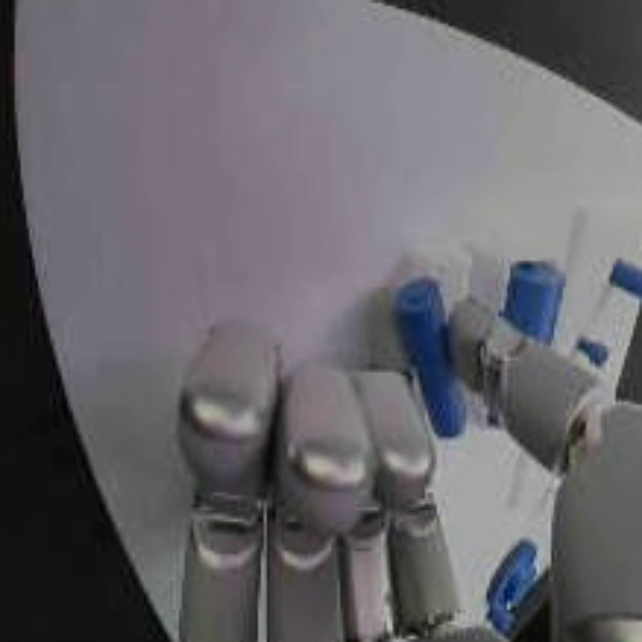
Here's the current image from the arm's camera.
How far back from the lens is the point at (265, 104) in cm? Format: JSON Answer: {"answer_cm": 11.0}
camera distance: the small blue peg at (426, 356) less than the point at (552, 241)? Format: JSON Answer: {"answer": true}
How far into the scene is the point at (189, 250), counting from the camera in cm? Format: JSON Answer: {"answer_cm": 11.3}
